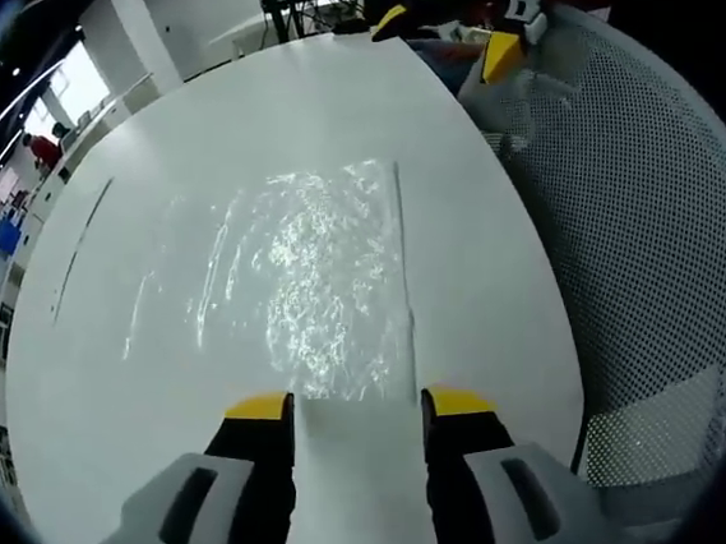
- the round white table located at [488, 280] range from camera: 154 mm
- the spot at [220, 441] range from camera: 65 mm
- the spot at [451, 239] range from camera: 170 mm
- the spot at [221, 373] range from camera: 148 mm
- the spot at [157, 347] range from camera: 160 mm
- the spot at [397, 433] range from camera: 122 mm
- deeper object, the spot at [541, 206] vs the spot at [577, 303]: the spot at [541, 206]
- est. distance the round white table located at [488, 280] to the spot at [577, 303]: 85 mm
